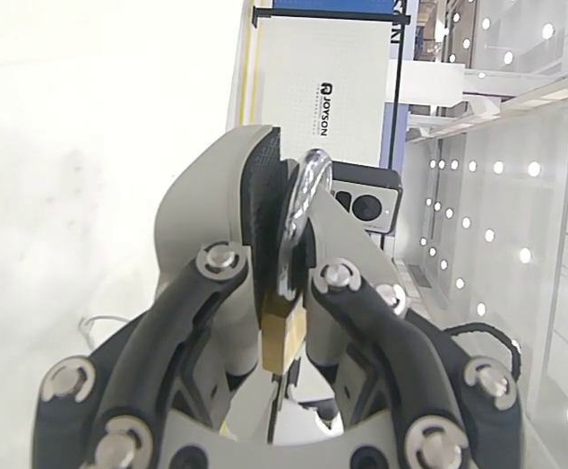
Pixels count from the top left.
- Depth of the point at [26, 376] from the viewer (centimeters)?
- About 32.6 cm.
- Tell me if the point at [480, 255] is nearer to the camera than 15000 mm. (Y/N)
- Y
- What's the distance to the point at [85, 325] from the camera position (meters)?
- Maybe 0.389 m.
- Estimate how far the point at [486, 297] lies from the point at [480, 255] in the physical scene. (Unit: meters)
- It's about 0.654 m.
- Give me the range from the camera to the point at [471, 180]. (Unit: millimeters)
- Close to 6802 mm.
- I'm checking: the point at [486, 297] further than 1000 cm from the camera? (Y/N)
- N
